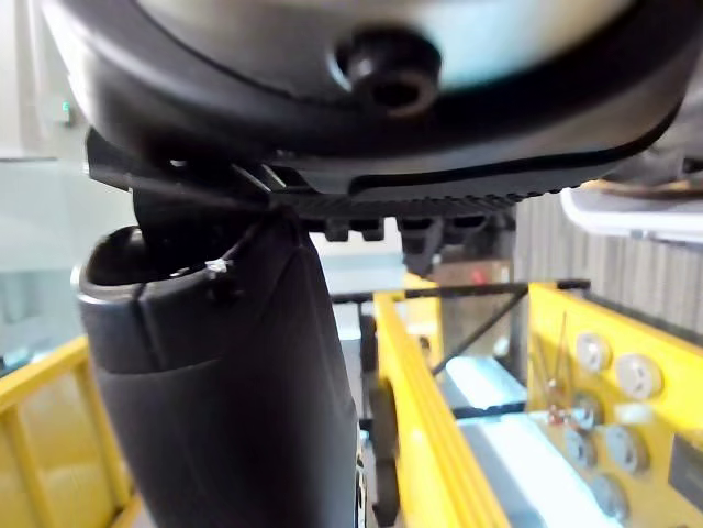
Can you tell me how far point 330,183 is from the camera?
0.067 metres

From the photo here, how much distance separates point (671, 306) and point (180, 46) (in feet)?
3.611

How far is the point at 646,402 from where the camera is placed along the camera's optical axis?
0.671 metres

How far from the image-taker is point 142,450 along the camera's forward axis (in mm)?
51

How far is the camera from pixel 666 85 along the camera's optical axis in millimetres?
50

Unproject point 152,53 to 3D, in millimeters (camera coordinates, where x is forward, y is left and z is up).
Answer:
(45, 28, 29)

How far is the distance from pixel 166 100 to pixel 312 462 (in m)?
0.067

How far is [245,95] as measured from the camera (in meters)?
0.049

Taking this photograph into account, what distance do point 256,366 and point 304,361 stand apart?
0.041ft

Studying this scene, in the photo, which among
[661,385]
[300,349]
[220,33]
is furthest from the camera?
[661,385]

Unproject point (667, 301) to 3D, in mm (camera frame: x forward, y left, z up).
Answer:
(813, -759, -80)

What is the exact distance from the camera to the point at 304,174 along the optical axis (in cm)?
6.3

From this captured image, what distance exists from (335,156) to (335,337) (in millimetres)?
42

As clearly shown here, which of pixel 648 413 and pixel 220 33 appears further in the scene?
pixel 648 413

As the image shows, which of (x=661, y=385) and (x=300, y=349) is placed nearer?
(x=300, y=349)

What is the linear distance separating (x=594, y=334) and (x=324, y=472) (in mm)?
929

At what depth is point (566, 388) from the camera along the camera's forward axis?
2.848ft

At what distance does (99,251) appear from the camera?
0.060 metres

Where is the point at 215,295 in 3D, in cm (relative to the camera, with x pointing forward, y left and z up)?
(4.9, 2.1, -0.4)

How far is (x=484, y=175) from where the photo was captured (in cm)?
6.6

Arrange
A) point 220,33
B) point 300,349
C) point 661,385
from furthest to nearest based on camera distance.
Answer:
point 661,385
point 300,349
point 220,33

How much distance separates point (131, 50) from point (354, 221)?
61 millimetres

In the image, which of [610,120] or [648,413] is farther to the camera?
[648,413]
